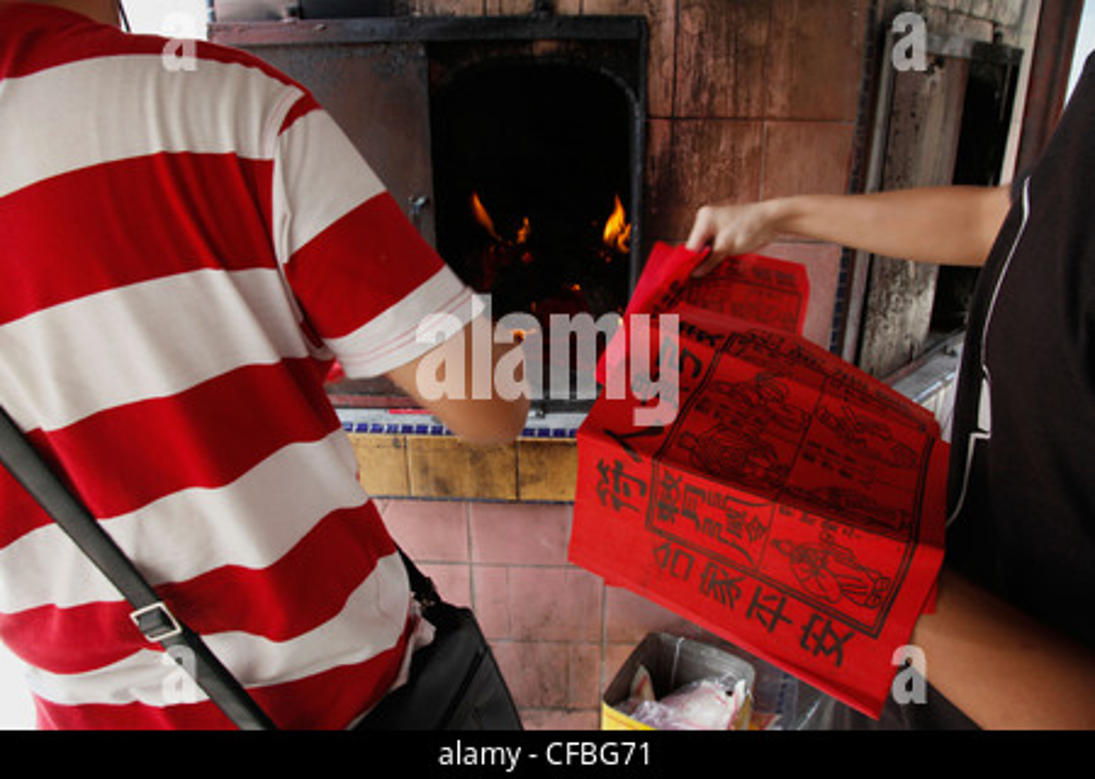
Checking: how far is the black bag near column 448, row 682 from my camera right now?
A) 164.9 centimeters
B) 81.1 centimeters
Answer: B
